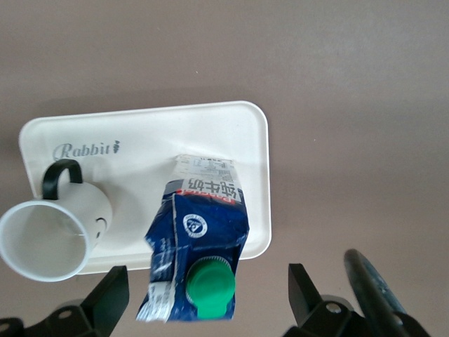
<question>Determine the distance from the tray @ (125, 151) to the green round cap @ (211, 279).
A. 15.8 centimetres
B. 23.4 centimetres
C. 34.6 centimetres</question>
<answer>B</answer>
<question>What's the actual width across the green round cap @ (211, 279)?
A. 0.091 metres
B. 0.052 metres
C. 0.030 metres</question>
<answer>C</answer>
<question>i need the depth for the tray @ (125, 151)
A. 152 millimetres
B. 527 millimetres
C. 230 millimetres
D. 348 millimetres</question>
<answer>D</answer>
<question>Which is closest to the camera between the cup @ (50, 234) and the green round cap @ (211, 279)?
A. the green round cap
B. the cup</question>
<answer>A</answer>
